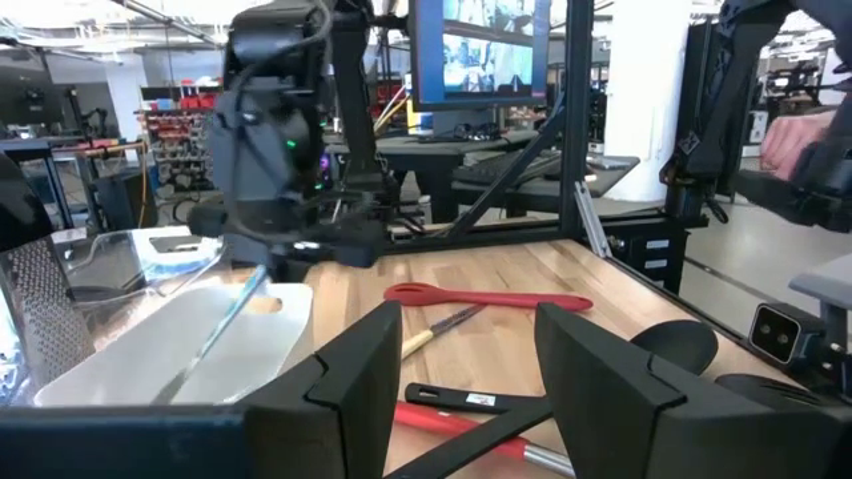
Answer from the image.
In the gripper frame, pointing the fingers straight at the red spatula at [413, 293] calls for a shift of 2.8 cm left and 14.6 cm down.
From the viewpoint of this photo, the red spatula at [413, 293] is 44.7 cm away.
